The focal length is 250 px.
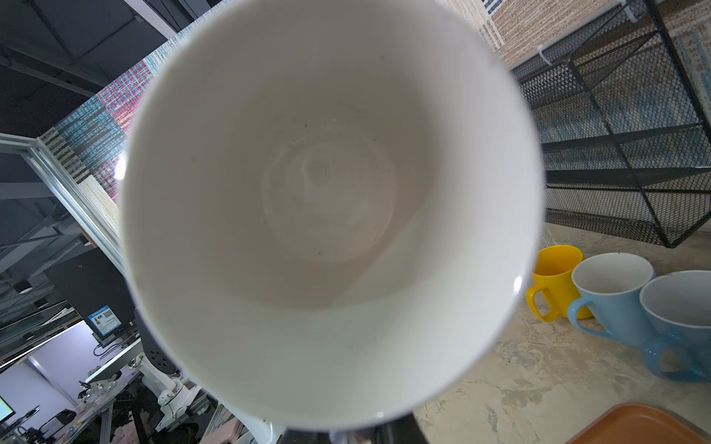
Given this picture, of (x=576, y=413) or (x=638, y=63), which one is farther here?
(x=638, y=63)

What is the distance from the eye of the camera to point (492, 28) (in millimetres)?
560

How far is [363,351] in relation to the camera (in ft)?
0.26

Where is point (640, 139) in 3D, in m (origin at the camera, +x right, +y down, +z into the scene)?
(0.510, -0.131, 0.441)

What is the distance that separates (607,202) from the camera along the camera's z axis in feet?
1.74

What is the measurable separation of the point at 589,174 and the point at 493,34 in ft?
1.17

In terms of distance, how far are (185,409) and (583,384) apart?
4.551 ft

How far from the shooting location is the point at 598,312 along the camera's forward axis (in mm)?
352

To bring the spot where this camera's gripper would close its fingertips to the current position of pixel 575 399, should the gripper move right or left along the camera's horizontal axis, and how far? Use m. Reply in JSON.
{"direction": "right", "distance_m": 0.314}

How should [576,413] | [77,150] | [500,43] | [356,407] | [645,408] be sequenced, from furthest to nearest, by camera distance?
[77,150], [500,43], [576,413], [645,408], [356,407]

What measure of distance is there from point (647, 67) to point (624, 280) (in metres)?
0.31

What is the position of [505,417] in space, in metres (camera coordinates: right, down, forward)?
(0.236, 0.285, 0.383)

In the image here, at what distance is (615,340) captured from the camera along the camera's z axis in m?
0.37

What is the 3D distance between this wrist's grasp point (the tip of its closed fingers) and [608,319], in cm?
44.4

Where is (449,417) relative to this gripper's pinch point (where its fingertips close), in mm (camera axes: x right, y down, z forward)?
(171, 271, 336)

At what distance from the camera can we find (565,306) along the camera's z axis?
0.42 m

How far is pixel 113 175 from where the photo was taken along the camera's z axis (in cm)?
65.6

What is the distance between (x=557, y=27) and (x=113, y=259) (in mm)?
1100

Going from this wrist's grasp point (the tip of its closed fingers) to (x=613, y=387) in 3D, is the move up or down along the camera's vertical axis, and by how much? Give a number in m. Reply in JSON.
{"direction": "down", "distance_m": 0.161}

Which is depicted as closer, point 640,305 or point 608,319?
point 640,305

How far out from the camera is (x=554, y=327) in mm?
447

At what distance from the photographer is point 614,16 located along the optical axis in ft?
1.11

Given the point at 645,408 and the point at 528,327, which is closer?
the point at 645,408

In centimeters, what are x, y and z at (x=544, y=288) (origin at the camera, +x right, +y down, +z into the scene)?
(33.0, 11.1, 42.7)

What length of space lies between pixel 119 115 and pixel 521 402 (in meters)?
1.03

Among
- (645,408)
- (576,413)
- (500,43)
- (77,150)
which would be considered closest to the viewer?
(645,408)

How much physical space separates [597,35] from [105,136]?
103.5cm
